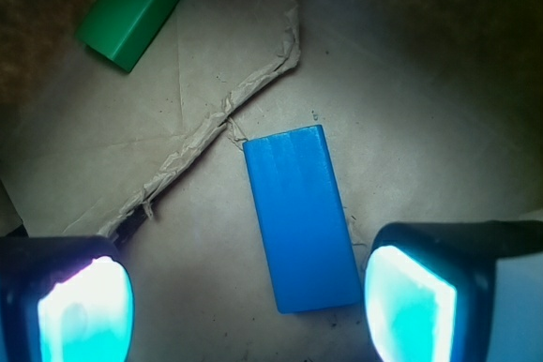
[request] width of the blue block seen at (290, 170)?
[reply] Close to 2.8 cm.
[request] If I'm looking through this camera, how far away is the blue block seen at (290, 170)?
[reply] Roughly 10.6 cm.
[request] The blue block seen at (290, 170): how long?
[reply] 5.9 cm, roughly.
